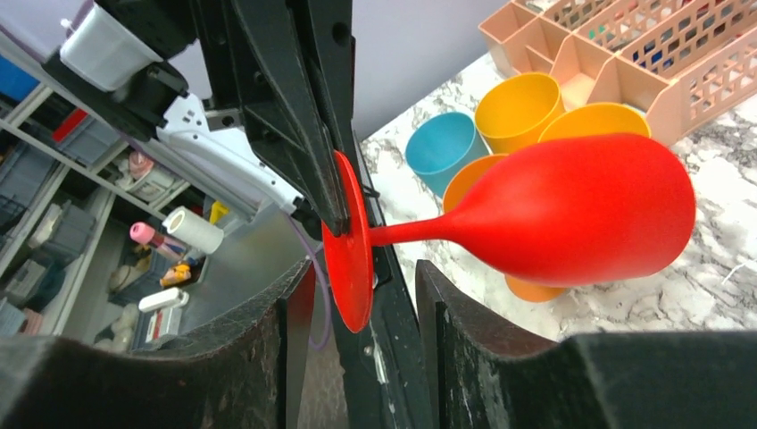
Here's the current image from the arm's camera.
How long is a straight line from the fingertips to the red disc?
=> About 2.0 cm.
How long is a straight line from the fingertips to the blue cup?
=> About 32.8 cm.
